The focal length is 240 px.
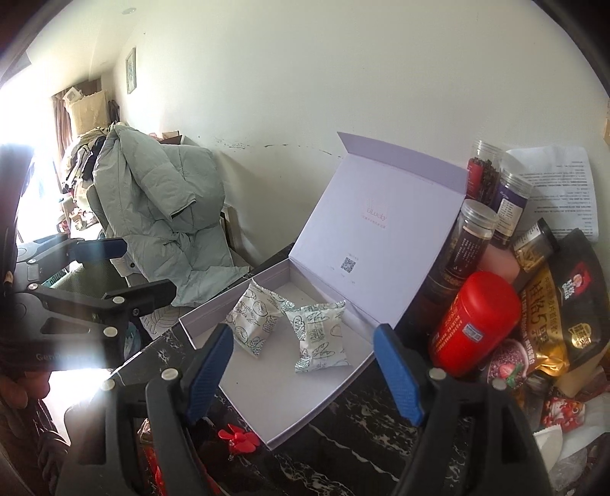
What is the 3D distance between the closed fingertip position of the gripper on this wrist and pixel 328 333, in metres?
0.192

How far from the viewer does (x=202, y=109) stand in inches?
28.50

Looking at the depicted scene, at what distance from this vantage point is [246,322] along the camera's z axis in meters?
0.331

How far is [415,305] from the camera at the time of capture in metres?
0.347

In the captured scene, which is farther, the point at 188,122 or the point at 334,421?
the point at 188,122

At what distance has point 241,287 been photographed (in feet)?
1.241

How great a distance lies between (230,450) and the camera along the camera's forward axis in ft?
0.685

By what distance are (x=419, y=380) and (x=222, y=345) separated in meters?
0.085

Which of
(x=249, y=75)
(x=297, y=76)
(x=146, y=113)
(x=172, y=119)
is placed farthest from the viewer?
(x=146, y=113)

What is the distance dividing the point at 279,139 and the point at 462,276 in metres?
0.561

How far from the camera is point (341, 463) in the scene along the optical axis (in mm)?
214

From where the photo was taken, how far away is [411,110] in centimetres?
33.8

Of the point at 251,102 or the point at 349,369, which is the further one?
the point at 251,102

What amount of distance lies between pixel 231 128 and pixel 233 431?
2.702 feet

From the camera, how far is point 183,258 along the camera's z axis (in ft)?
2.512

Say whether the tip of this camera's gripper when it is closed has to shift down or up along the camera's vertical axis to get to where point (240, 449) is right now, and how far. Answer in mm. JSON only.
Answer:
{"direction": "down", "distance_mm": 178}

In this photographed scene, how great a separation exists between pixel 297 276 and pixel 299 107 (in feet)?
1.369

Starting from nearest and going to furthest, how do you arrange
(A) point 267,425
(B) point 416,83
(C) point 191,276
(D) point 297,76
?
(A) point 267,425
(B) point 416,83
(D) point 297,76
(C) point 191,276

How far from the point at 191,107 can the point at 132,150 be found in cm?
35.3

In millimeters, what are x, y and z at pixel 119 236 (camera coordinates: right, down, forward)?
(-577, -88, 569)

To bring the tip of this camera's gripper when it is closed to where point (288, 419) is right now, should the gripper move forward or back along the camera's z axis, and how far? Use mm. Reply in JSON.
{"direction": "forward", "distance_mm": 132}

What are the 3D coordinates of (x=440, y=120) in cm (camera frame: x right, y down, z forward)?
(24.9, -26.0, 31.1)

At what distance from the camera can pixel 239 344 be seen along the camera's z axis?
13.69 inches

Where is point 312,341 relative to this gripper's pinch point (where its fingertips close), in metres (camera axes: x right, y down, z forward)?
(0.012, 0.066, 0.173)

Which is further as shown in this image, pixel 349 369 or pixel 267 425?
pixel 349 369

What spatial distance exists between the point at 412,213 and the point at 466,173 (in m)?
0.104

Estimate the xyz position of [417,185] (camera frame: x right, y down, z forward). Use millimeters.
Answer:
(174, -120, 313)
